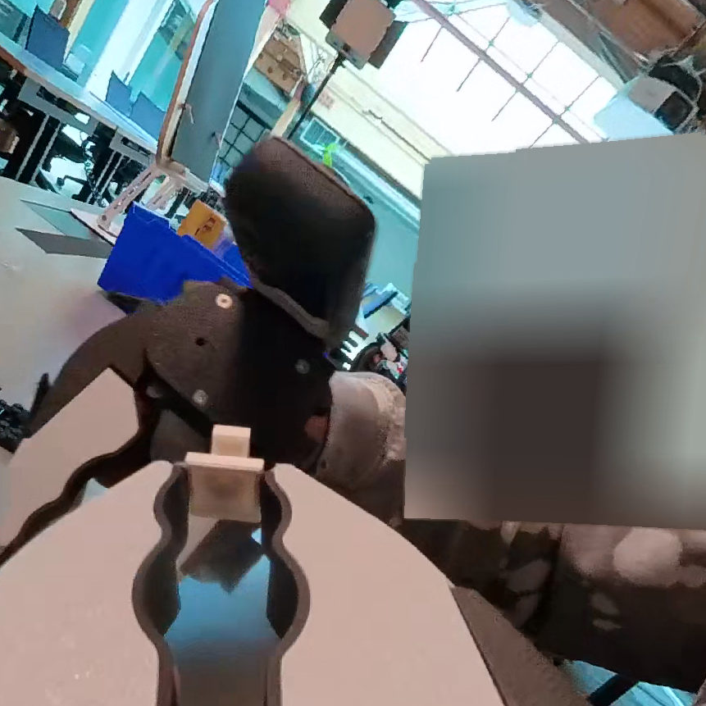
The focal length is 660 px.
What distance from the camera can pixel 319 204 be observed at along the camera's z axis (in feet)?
0.637

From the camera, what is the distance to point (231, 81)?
131.1 centimetres

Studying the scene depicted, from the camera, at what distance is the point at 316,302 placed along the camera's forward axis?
22.8 centimetres

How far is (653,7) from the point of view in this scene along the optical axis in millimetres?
5298

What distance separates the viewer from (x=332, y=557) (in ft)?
0.318

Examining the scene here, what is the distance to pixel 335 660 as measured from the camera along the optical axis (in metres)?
0.076
